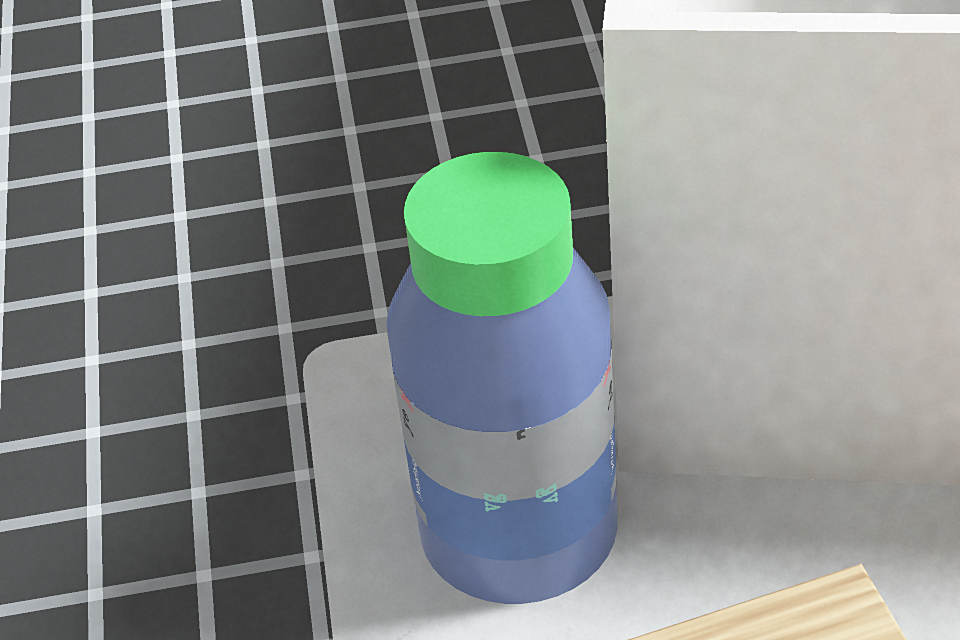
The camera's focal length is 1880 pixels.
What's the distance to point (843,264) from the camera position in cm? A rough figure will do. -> 36
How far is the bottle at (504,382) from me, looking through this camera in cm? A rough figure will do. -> 34
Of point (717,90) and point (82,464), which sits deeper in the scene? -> point (82,464)
